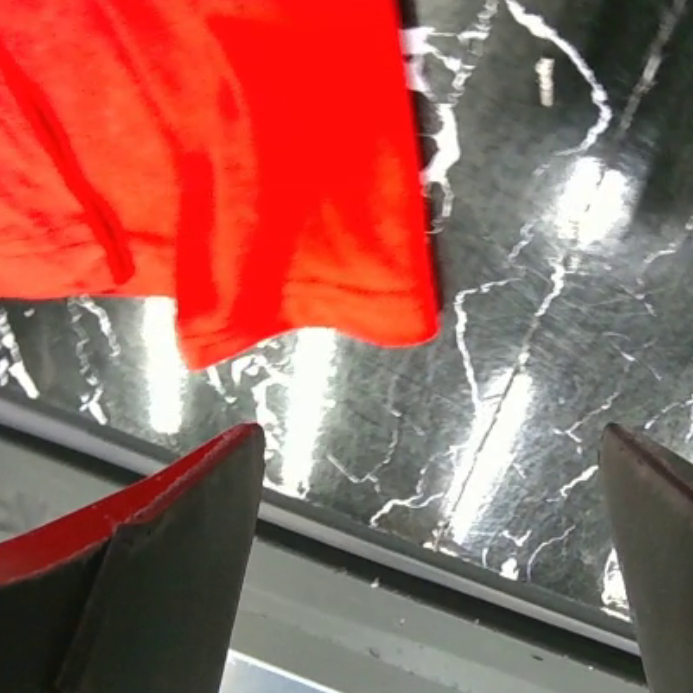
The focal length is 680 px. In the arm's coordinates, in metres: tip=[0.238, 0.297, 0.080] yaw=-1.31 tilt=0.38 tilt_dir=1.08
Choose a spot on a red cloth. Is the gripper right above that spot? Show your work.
Red cloth: pixel (125, 109)
Spot straight below the gripper: (495, 284)
Offset right in the image ≈ -0.111 m
Offset up in the image ≈ 0.047 m
Image right, in the arm's axes = (cos(yaw), sin(yaw)) = (cos(-1.31), sin(-1.31)) = (0.258, -0.966)
Image up, in the arm's axes = (-sin(yaw), cos(yaw)) = (0.966, 0.258)
Move = offset right × image right + offset up × image up = -0.111 × (0.258, -0.966) + 0.047 × (0.966, 0.258) = (0.017, 0.119) m
Target = tip + move = (0.238, 0.297) + (0.017, 0.119) = (0.255, 0.416) m
Length of the move = √(0.017² + 0.119²) = 0.120 m
Lined up (within 0.02 m)? 0.120 ≥ 0.02, so no
